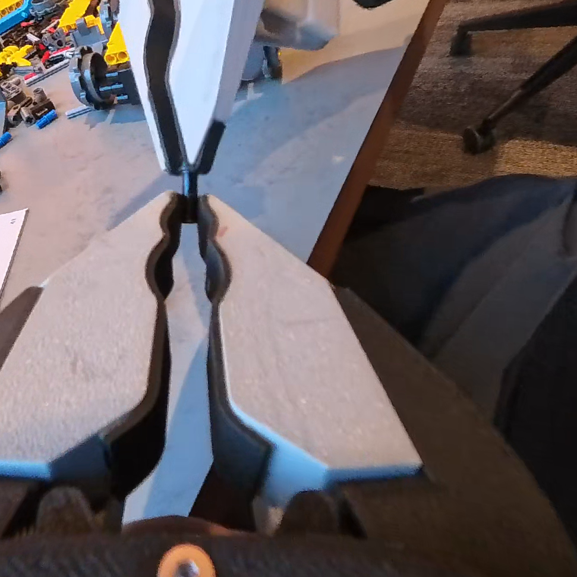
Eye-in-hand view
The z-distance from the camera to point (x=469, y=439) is 7.7cm.
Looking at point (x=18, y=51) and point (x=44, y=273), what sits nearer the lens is point (x=44, y=273).
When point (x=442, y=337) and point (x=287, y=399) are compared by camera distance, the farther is point (x=442, y=337).
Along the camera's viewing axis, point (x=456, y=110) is 124.7cm out.
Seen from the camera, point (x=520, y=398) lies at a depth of 22.0cm.
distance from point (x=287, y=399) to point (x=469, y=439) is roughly 2.5cm
